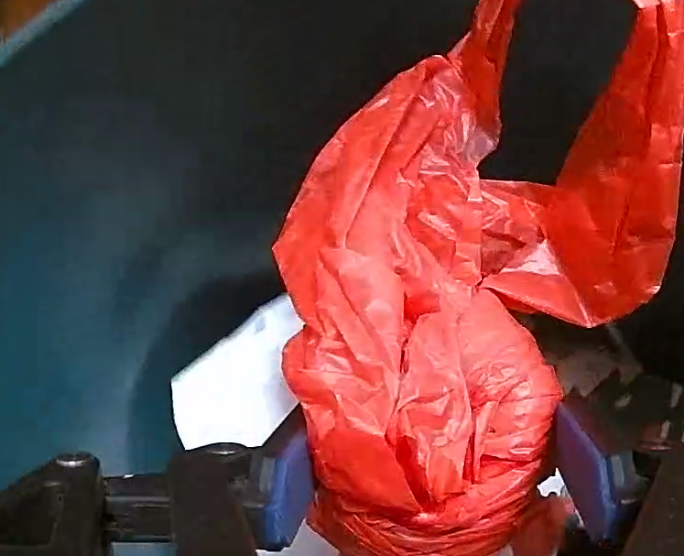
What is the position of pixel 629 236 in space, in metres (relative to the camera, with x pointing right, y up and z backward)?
(0.067, 0.009, -0.151)

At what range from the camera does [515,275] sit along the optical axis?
168 mm

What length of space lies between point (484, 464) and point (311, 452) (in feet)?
0.111

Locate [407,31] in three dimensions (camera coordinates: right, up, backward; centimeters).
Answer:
(1.9, 7.5, -19.9)

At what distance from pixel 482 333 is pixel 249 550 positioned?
0.263 feet

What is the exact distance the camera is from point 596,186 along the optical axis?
154mm

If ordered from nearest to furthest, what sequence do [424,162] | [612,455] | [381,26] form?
[612,455] → [424,162] → [381,26]

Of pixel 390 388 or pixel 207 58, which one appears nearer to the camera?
pixel 390 388

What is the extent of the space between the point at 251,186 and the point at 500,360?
0.374 ft

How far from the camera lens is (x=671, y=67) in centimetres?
13.0

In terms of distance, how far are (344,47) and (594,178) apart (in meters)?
0.086

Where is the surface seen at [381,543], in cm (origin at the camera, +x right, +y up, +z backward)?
(0.7, -5.4, -13.3)

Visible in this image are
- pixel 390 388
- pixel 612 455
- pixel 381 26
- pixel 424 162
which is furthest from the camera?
pixel 381 26

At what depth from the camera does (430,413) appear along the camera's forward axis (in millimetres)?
128

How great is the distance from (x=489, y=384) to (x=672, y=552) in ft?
0.228

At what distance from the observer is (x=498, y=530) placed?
130 mm

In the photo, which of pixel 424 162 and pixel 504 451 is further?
pixel 424 162

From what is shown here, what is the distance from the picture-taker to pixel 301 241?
156mm

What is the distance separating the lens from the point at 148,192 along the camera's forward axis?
0.200m

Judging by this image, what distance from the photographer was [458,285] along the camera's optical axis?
0.488 ft

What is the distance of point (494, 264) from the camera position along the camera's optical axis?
16.8 centimetres

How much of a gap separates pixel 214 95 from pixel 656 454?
0.149m

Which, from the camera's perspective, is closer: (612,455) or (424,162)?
(612,455)
